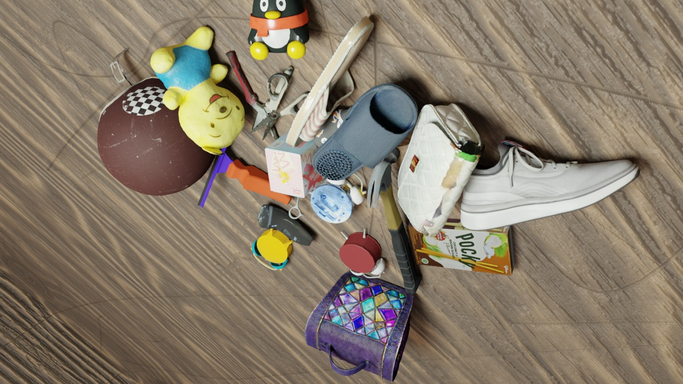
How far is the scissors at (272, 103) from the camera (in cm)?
93.5
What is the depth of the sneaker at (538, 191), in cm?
75.2
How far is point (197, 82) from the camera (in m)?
0.870
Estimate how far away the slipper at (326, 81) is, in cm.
80.6
